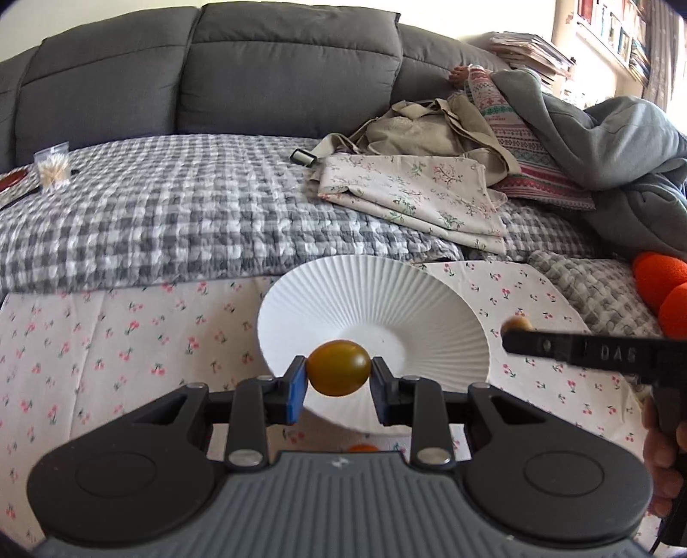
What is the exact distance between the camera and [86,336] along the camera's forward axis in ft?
0.850

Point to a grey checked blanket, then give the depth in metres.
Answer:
(171, 223), 0.344 metres

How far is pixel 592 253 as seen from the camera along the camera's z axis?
0.549 m

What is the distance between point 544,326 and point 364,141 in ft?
1.882

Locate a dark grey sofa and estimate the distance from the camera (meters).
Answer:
[279,64], 0.654 meters

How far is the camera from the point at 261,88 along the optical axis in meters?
0.664

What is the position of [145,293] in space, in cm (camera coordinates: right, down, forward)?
(-22.2, 0.6, 31.9)

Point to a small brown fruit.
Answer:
(515, 322)

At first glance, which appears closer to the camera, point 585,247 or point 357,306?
point 357,306

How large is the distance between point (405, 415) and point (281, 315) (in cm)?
20.5

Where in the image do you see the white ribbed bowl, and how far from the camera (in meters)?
(378,292), 0.348 meters

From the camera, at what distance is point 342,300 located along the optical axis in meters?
0.335

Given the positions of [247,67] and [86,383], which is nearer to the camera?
[86,383]

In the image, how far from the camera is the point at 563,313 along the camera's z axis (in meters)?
0.365

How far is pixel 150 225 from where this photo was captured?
33.6 cm

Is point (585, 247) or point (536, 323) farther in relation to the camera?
point (585, 247)

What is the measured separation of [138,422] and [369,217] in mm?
398

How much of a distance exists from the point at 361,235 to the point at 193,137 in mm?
523

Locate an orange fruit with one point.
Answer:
(363, 448)

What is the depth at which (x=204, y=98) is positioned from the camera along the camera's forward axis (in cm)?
65.1

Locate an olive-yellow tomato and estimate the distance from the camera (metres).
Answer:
(338, 368), 0.138 metres

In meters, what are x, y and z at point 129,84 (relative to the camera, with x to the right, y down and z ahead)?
(-0.546, -0.531, 0.567)

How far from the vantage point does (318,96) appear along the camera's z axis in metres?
0.699
